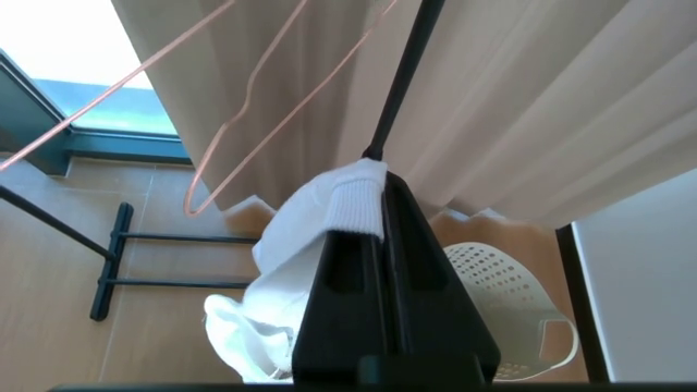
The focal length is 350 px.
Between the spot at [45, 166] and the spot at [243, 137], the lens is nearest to the spot at [243, 137].
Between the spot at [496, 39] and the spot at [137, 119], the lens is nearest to the spot at [496, 39].
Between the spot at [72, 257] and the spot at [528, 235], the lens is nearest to the spot at [72, 257].
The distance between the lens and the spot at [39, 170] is 1.3 m.
